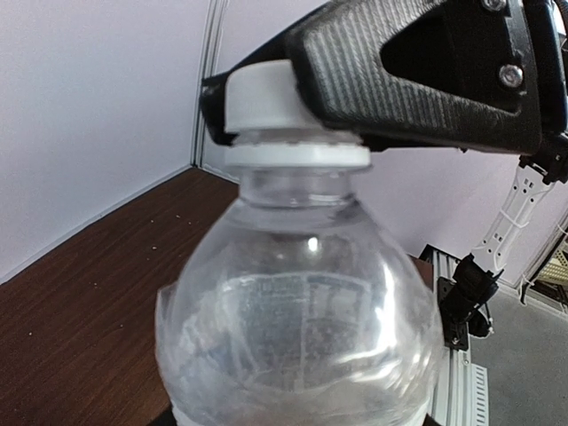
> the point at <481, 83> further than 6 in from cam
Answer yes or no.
no
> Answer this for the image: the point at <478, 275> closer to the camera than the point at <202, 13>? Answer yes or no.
yes
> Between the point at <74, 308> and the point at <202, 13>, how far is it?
approximately 28.4 in
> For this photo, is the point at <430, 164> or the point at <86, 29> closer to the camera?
the point at <86, 29>
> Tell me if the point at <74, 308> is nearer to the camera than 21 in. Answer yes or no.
yes
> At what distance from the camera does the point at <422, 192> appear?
approximately 27.1 in
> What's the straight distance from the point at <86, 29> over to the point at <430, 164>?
approximately 30.5 in
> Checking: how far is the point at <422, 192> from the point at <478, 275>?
approximately 11.5 in
